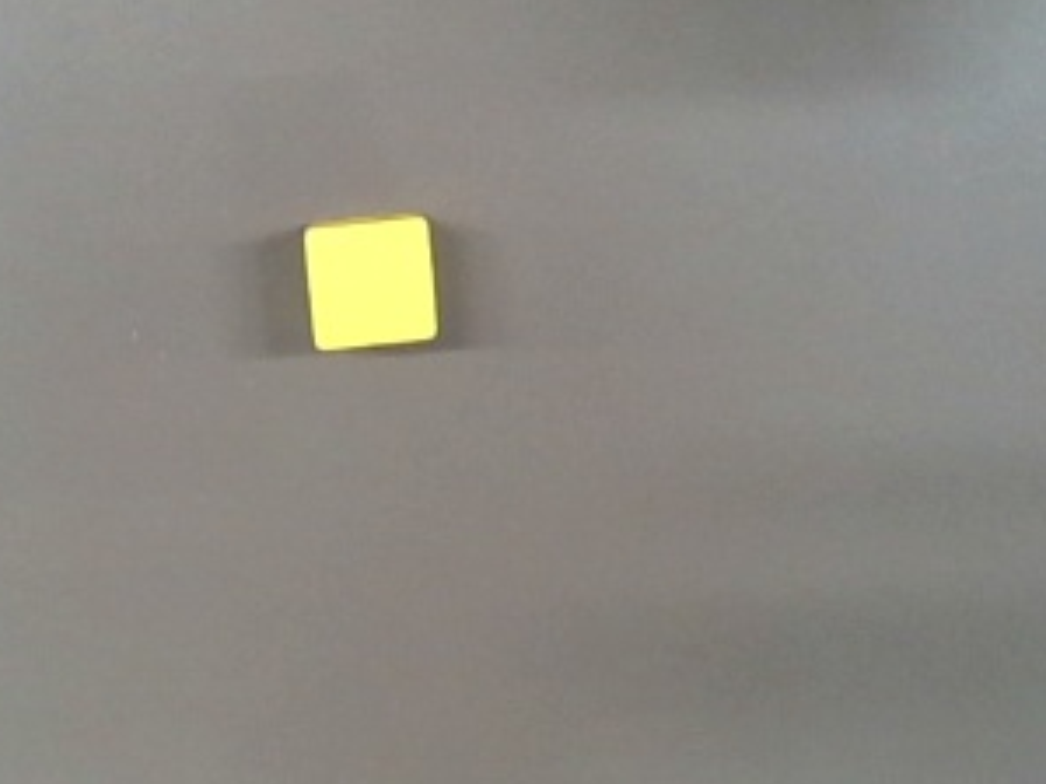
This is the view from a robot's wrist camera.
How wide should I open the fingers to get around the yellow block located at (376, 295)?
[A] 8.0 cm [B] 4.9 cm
B
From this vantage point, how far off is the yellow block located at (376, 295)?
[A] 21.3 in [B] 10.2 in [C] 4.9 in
A
